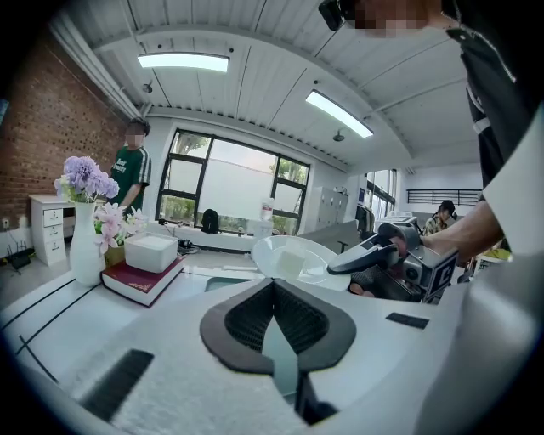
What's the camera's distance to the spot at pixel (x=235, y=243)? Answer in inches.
103 inches
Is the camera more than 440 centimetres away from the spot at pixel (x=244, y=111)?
nope
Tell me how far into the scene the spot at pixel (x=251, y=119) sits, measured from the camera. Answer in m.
2.36 metres
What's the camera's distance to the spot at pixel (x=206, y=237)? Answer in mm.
2427 millimetres
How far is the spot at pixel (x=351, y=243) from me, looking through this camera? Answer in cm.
284 centimetres
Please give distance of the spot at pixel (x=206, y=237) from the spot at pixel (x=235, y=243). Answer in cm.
62 centimetres
